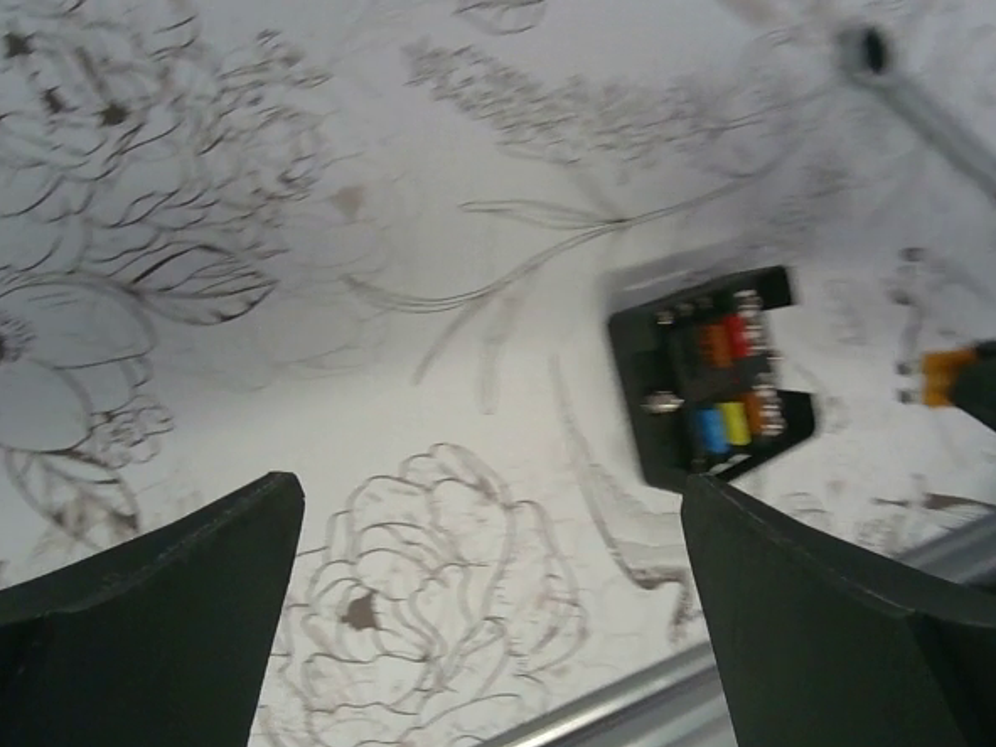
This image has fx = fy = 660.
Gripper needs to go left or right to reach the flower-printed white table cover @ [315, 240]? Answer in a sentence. The flower-printed white table cover @ [315, 240] is positioned to the gripper's left.
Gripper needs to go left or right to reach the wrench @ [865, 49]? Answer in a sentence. The wrench @ [865, 49] is positioned to the gripper's right.
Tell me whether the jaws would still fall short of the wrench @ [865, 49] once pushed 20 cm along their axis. yes
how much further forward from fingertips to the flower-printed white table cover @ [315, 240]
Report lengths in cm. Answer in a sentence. Moving straight along its axis, the tool tip reaches the level of the flower-printed white table cover @ [315, 240] after 11.6 cm.
